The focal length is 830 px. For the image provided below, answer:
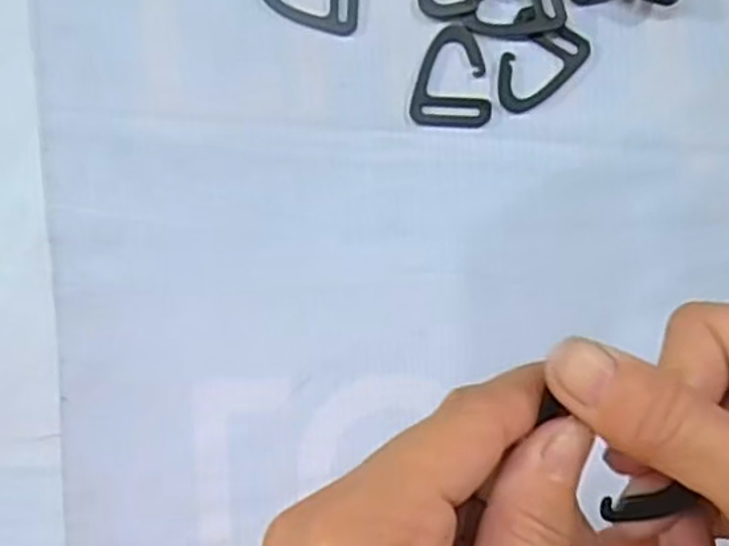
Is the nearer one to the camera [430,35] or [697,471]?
[697,471]

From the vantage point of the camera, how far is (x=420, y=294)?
383mm

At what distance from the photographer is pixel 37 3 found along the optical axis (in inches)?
15.45

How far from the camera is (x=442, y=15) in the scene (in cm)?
37.8

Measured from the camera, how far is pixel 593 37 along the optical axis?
375 millimetres

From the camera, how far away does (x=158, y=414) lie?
399mm

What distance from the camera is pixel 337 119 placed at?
384 mm

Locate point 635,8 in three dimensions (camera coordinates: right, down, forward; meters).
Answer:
(0.122, -0.118, 0.373)

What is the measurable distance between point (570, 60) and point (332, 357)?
174mm

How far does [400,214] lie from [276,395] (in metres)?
0.104

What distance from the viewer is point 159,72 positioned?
1.273ft

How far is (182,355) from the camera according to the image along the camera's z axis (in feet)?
1.300

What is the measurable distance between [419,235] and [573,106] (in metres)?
0.091

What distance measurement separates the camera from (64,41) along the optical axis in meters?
0.393

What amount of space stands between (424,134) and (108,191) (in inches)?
5.93

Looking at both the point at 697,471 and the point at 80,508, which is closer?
the point at 697,471

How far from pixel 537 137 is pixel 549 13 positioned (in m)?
0.054

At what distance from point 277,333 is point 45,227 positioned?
0.120m

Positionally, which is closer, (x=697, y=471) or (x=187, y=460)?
(x=697, y=471)

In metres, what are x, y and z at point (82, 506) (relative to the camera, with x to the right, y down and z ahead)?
(-0.138, 0.115, 0.403)

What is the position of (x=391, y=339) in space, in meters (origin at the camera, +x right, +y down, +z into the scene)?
(0.013, 0.031, 0.384)
